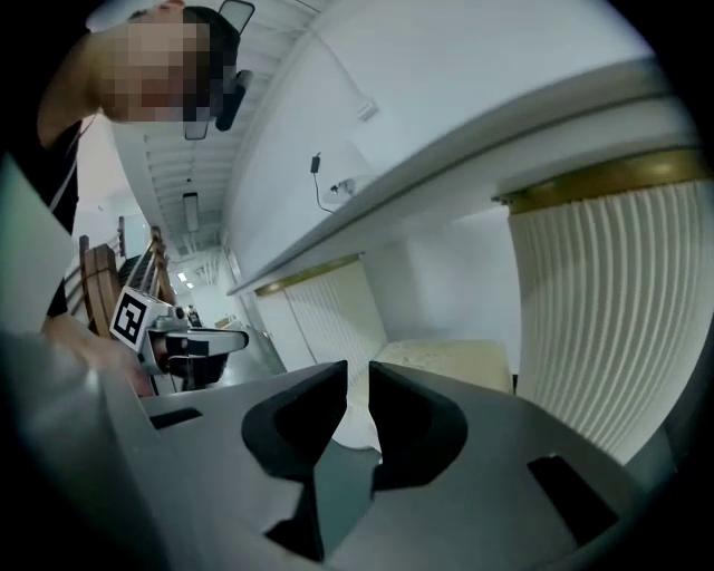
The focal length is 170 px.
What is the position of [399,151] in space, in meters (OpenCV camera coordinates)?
(0.164, -0.504, 0.546)

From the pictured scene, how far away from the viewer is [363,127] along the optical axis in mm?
591

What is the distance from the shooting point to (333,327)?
46.2 centimetres

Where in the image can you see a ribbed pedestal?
[602, 325]

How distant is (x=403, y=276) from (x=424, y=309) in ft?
0.58

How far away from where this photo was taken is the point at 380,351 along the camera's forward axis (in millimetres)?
545

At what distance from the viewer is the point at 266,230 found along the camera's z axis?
145.8cm

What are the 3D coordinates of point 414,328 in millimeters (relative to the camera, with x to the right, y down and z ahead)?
(274, 228, 771)

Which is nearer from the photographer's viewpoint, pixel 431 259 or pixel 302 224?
pixel 431 259

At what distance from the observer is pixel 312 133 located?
76.2cm

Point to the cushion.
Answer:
(446, 358)

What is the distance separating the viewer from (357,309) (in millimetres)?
516

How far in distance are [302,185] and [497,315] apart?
3.962ft

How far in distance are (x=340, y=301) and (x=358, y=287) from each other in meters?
0.09

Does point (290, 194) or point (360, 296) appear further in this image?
point (290, 194)

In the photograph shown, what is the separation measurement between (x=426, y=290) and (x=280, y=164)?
1294mm

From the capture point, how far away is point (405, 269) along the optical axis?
705 mm

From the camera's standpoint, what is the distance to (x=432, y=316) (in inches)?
27.30

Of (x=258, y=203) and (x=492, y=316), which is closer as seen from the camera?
(x=492, y=316)
